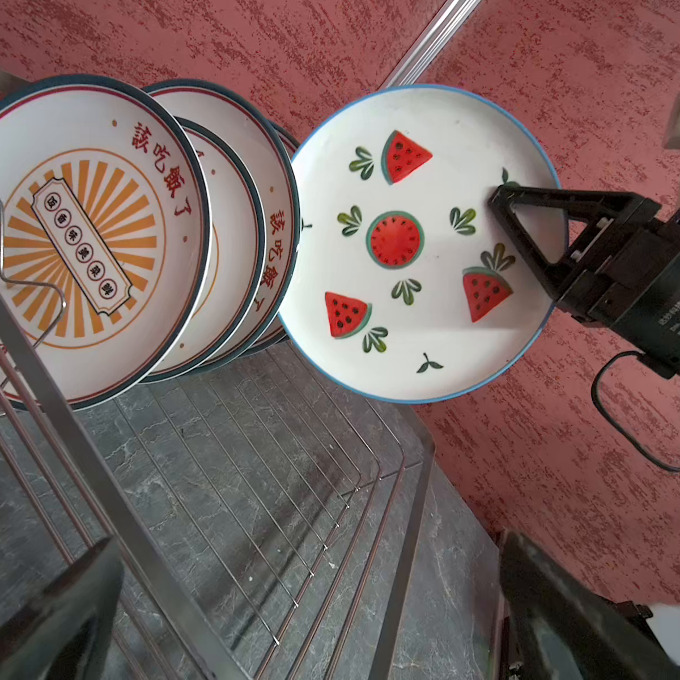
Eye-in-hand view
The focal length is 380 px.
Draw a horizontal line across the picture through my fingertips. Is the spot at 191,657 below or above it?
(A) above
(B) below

B

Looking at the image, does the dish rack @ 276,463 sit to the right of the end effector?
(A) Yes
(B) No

B

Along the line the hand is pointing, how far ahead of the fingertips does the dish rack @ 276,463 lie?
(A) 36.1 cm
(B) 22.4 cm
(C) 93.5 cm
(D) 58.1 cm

B

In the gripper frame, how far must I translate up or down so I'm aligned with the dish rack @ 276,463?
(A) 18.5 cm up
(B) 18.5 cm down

B

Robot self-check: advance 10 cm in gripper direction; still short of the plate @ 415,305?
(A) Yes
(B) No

A

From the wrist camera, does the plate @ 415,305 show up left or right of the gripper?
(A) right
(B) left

A

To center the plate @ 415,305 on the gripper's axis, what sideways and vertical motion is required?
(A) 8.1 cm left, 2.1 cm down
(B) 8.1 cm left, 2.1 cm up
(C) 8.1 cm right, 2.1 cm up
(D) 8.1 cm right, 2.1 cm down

D

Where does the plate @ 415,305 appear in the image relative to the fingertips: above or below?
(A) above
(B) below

A

